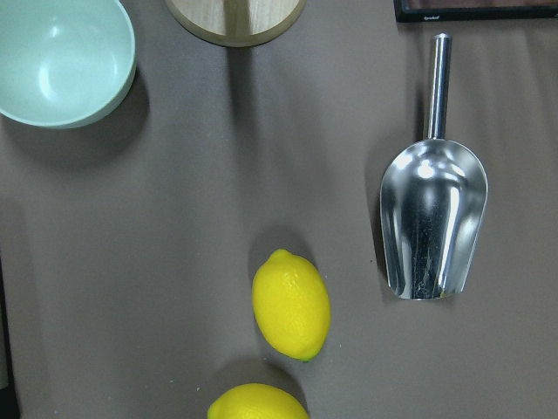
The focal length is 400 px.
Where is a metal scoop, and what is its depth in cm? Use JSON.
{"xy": [434, 188], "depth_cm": 36.4}
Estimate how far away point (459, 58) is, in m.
0.415
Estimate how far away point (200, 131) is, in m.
0.388
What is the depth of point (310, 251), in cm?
38.2
